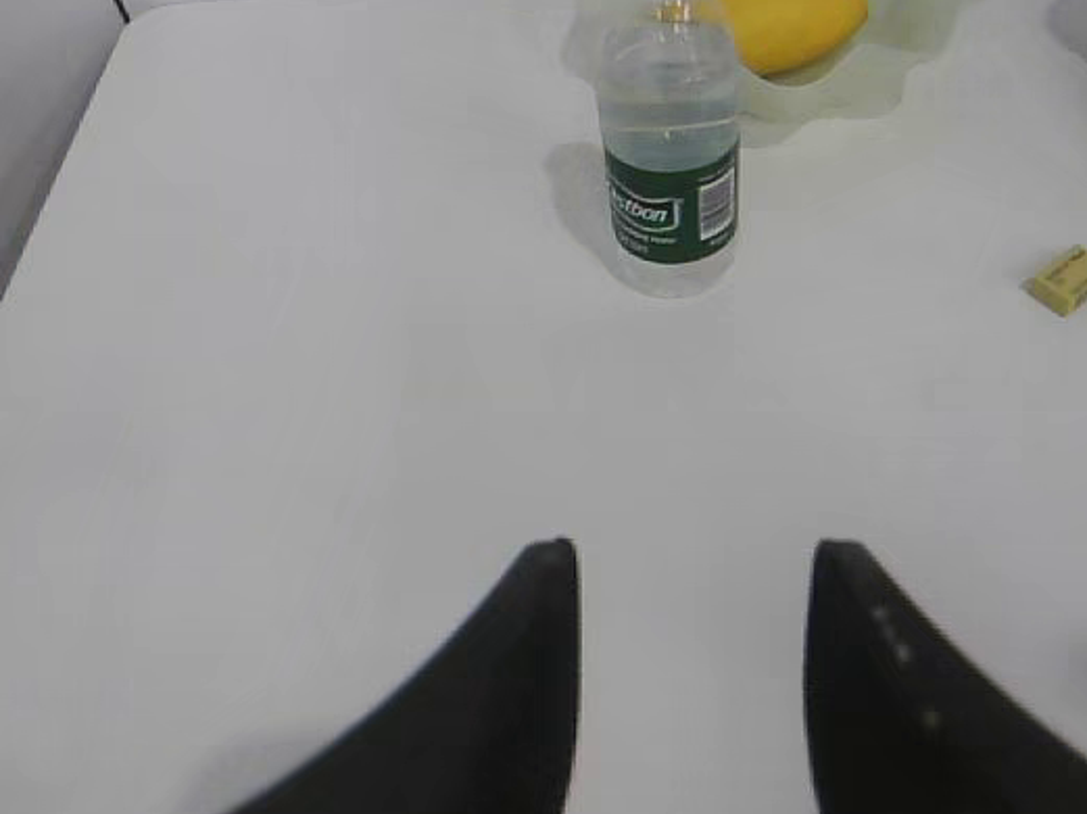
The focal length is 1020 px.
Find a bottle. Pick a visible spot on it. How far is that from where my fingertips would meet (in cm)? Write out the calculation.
Where the fingertips would meet: at (688, 610), depth ≈ 12.0 cm
Bottle: at (664, 80), depth ≈ 39.2 cm
Ahead = object depth - fingertip depth = 39.2 - 12.0 = 27.2 cm
Right of the fingertips ≈ -0.4 cm
Down from the fingertips ≈ -13.1 cm
Total distance = √(ahead² + right² + down²) = √(27.2² + (-0.4)² + (-13.1)²) = 30.2 cm
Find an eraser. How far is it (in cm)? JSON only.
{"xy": [1069, 282], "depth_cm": 45.3}
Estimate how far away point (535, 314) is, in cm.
46.2
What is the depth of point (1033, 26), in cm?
60.4
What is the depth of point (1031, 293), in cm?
46.2
